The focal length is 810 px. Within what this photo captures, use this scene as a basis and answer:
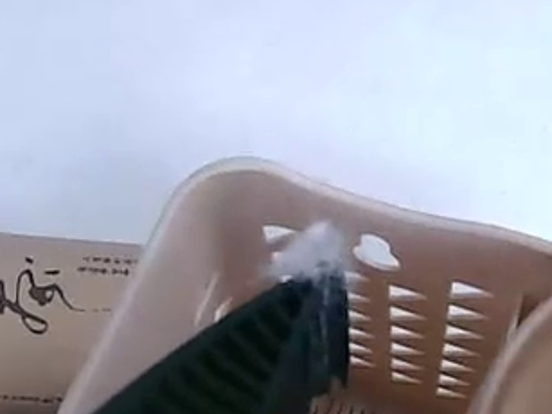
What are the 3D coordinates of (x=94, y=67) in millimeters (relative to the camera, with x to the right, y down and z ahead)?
(-82, -64, 383)

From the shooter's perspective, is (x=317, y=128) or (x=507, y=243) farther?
(x=317, y=128)

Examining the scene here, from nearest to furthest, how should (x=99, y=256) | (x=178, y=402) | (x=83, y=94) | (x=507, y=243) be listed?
(x=178, y=402), (x=507, y=243), (x=99, y=256), (x=83, y=94)

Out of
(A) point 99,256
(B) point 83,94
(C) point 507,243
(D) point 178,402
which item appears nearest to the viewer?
(D) point 178,402

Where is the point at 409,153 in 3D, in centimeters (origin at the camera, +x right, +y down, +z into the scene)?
(5.7, -2.3, 34.3)

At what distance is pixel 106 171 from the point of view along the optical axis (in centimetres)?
35.9

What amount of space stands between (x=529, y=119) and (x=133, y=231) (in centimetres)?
17.4

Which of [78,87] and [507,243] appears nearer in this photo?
[507,243]

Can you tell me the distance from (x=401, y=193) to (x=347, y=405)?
9.2cm

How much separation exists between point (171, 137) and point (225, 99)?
0.095 feet

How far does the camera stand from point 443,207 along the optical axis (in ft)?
1.087

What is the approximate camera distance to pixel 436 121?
13.70 inches

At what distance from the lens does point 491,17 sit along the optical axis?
365mm

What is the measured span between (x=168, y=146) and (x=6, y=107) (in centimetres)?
7.7

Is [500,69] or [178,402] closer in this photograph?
[178,402]

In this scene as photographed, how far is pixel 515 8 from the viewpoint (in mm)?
365

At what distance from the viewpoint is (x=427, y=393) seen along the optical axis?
0.869 feet

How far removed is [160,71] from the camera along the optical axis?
0.377 m

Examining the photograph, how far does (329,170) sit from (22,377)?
14.4cm

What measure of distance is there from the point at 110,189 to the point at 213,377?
25.8 cm

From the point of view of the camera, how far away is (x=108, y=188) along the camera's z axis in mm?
356

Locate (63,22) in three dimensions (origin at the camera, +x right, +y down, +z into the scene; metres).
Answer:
(-0.099, -0.087, 0.395)

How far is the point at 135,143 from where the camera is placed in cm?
36.3
